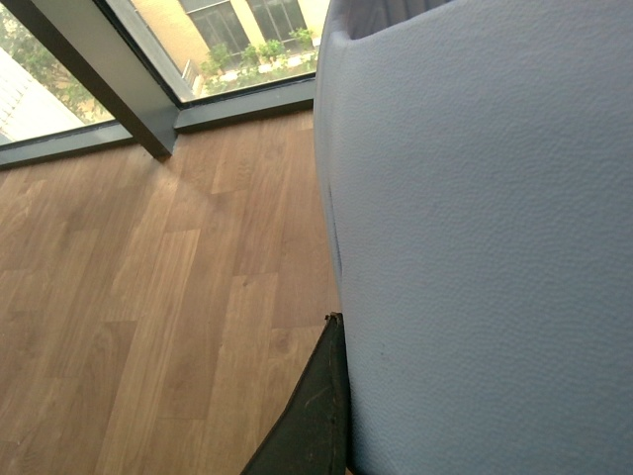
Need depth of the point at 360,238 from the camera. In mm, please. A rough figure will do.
About 73 millimetres.
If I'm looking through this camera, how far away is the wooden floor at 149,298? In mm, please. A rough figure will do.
About 840 millimetres.
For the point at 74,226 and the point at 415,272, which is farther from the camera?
The point at 74,226.
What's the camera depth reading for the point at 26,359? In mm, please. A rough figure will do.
About 871 millimetres.
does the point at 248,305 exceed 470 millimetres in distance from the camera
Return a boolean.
True
